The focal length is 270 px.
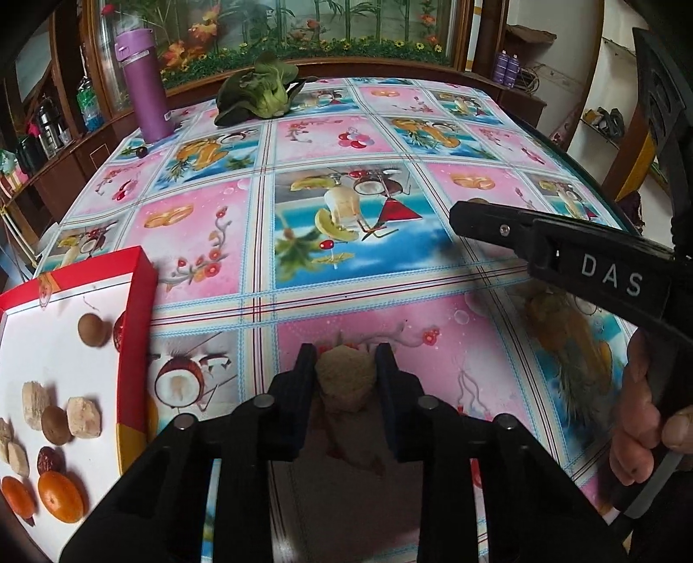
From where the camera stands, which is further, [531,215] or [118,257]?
[118,257]

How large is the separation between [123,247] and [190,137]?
225 millimetres

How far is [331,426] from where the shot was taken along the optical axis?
0.358 ft

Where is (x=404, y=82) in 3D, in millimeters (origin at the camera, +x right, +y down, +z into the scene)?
(124, -417, 419)

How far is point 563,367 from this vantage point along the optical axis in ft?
0.395

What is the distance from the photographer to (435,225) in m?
0.188

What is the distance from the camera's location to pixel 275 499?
8.7 cm

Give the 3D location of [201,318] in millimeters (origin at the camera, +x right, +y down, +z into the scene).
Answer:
(-83, 19, 140)

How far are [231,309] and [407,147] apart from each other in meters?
0.244

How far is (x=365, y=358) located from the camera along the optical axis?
0.355 ft

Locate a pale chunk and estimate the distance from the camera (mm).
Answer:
(345, 379), 103 mm

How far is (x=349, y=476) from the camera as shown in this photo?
0.095 meters

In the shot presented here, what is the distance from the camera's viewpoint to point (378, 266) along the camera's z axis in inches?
6.43

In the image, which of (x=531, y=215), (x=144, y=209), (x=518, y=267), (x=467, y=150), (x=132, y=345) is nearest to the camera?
(x=531, y=215)

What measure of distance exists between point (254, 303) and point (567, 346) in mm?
205

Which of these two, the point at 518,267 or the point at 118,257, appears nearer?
the point at 118,257

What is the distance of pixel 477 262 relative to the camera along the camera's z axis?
0.552 feet

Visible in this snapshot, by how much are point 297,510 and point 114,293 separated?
18.1 centimetres

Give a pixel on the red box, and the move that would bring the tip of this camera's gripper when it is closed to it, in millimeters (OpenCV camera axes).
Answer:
(140, 312), offset (-119, -19, -8)
